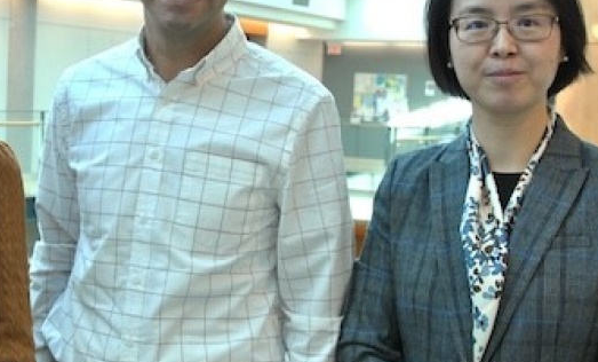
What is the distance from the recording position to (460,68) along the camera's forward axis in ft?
5.75

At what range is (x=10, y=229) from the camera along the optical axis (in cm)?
164

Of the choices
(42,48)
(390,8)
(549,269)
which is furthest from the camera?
(390,8)

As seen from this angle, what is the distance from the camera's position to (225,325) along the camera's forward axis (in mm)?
1872

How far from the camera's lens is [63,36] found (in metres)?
16.3

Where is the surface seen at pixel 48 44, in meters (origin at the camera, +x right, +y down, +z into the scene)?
(-4.15, -2.27, 15.97)

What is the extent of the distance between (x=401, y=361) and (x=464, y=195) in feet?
1.08

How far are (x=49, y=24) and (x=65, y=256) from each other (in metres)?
14.6

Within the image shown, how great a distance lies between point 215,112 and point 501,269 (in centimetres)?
63

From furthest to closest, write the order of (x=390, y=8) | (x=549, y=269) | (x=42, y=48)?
(x=390, y=8)
(x=42, y=48)
(x=549, y=269)

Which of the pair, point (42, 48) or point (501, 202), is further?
point (42, 48)

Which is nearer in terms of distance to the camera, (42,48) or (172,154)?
(172,154)

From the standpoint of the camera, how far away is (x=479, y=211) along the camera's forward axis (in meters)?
1.75

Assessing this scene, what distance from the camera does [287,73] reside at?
76.9 inches

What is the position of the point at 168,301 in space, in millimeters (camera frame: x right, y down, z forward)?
(-248, 230, 1857)

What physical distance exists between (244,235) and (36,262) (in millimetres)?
560

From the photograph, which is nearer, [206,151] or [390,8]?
[206,151]

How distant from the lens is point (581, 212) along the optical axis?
1.69 metres

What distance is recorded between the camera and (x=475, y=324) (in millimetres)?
1703

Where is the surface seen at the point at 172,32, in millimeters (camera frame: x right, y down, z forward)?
(-246, -288, 1888)

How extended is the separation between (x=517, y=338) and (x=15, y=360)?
843mm

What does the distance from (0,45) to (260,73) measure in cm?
1384

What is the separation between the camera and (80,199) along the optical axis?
1.99m
